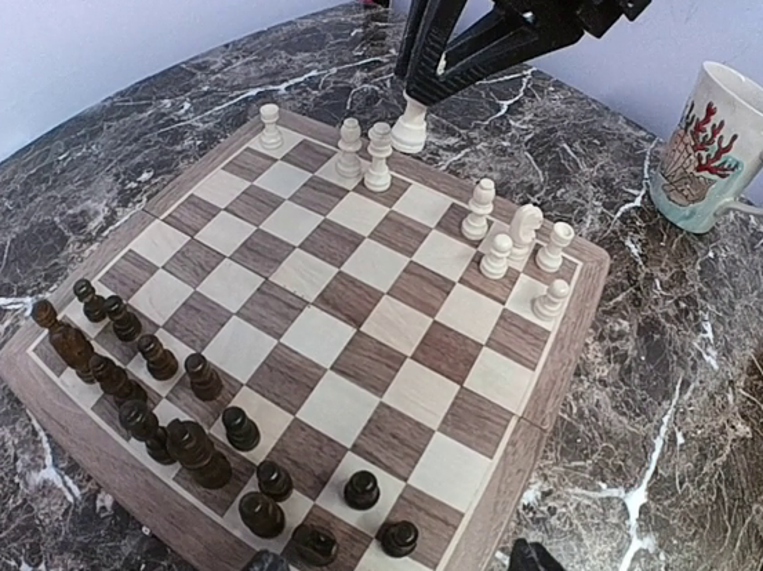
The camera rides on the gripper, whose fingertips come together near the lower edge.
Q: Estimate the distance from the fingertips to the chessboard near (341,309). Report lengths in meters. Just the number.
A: 0.176
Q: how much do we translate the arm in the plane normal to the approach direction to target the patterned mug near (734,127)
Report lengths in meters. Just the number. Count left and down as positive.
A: (-0.260, -0.109)
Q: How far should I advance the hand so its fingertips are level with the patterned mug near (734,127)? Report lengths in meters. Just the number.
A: 0.251
